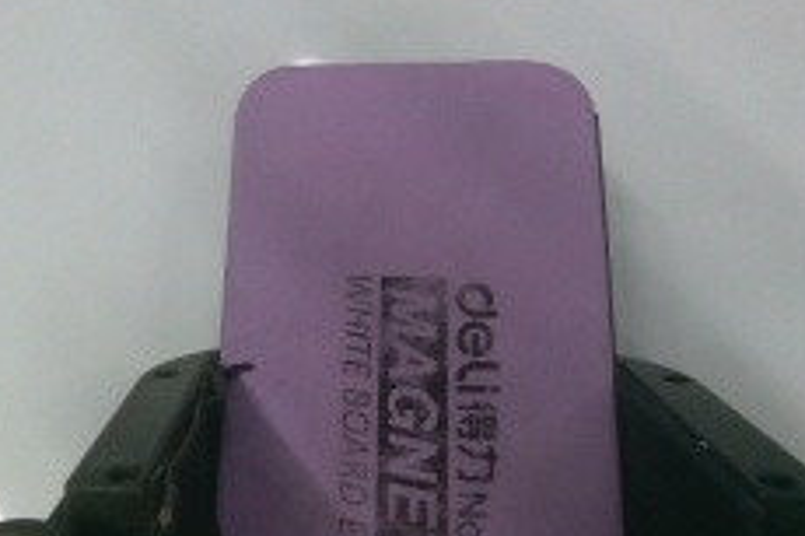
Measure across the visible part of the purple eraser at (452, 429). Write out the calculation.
Actual size: about 4.2 cm
Edges: (225, 429), (614, 429)
Apparent size = 614 - 225 = 389 px
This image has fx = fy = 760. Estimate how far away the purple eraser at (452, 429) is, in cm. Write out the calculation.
Depth = focal length * actual size / apparent size = 760 * 4.2 / 389 = 8.2 cm
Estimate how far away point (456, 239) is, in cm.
8.6
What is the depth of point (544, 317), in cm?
8.4
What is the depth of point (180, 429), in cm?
7.6
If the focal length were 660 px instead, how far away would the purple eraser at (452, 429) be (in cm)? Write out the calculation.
Depth = focal length * actual size / apparent size = 660 * 4.2 / 389 = 7.1 cm
